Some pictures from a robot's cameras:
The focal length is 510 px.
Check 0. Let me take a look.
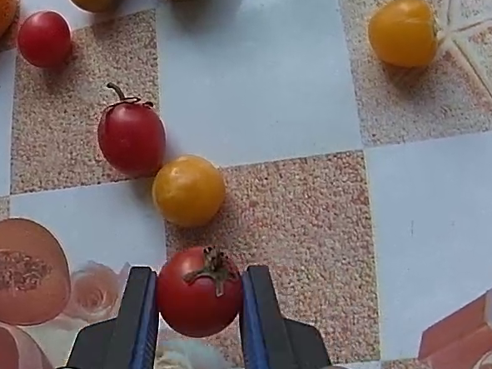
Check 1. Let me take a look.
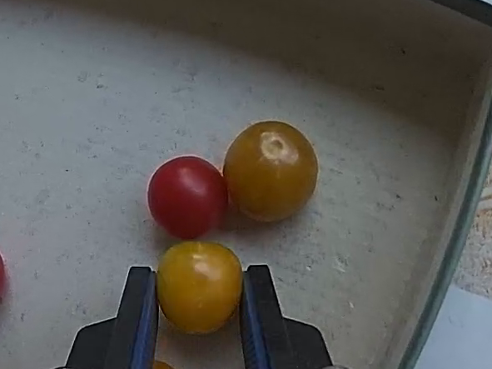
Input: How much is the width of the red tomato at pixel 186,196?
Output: 2.0 centimeters
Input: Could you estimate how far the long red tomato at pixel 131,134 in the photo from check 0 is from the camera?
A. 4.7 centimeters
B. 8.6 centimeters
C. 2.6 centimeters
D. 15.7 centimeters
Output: D
